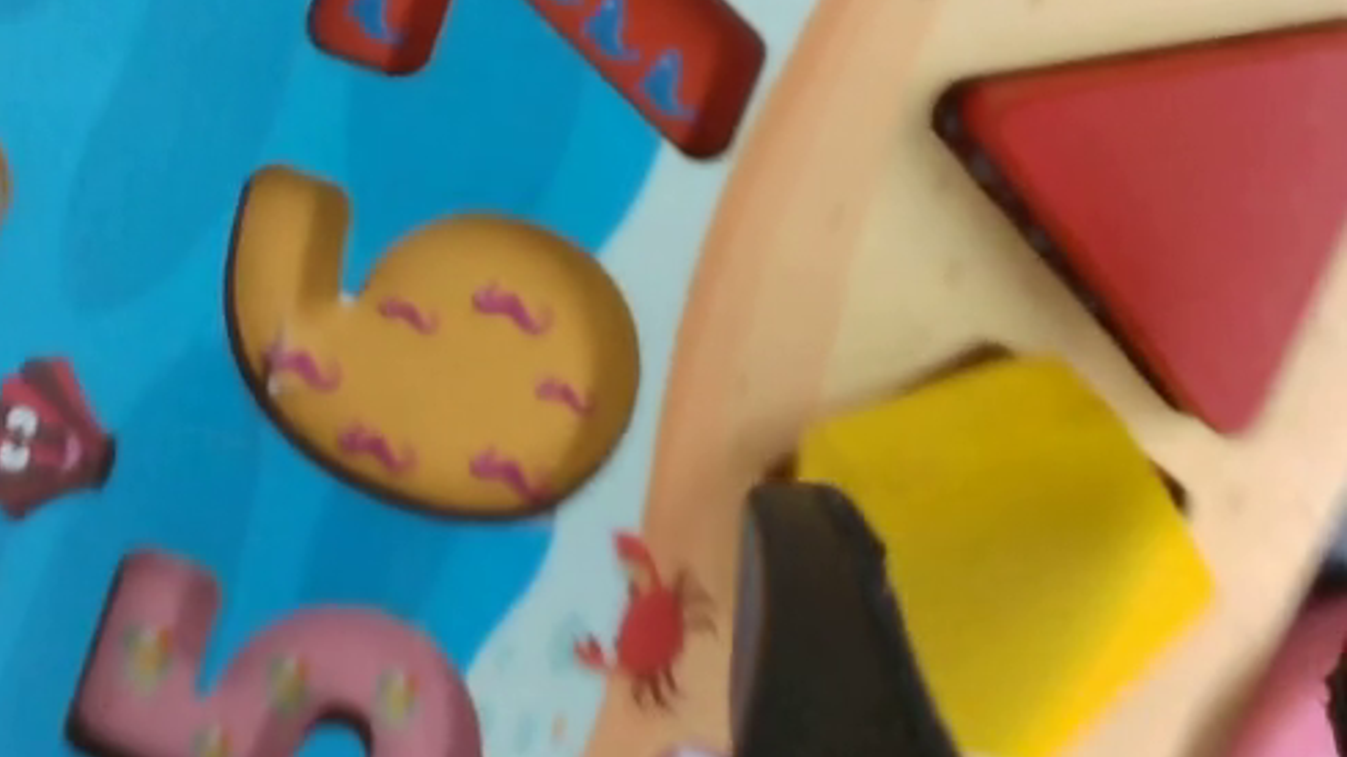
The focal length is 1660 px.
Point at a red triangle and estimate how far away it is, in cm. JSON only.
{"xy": [1183, 201], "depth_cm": 13.6}
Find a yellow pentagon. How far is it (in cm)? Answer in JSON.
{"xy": [1005, 549], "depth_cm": 13.0}
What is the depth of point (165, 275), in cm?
14.7
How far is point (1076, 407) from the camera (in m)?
0.14
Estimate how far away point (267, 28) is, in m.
0.14
